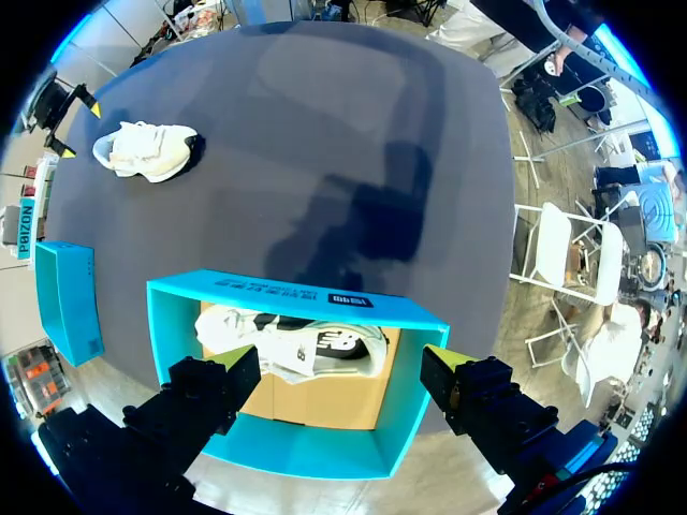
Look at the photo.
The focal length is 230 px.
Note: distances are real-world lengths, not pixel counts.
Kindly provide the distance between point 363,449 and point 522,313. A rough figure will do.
Best guess: 1.57 m.
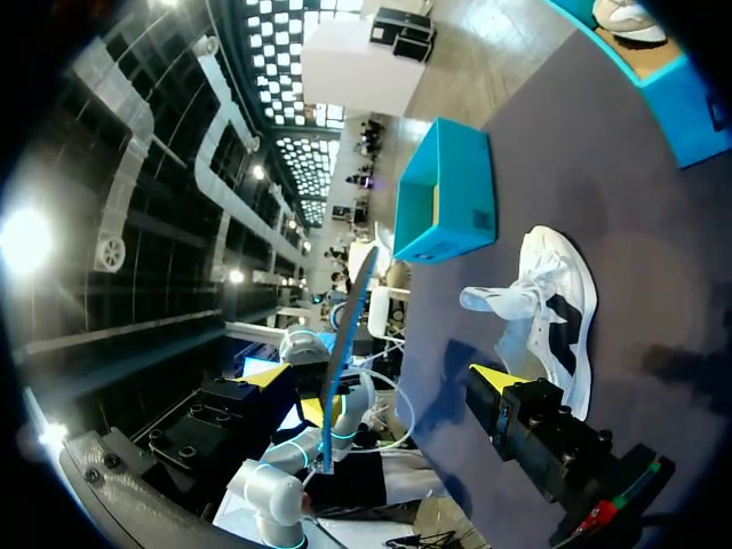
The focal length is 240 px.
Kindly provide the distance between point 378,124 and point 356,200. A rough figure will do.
Best guess: 2.51 m.
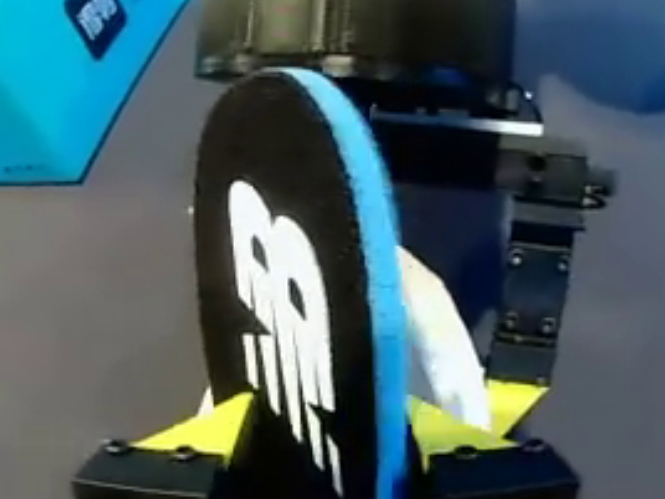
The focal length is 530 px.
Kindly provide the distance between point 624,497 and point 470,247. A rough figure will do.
Best guess: 0.14 m.
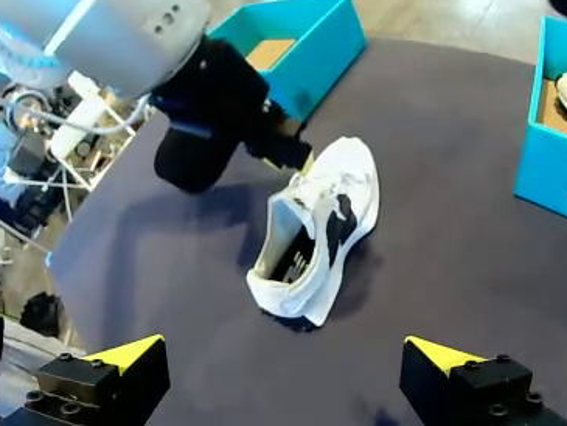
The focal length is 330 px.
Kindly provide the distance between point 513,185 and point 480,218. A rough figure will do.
Best guess: 0.08 m.
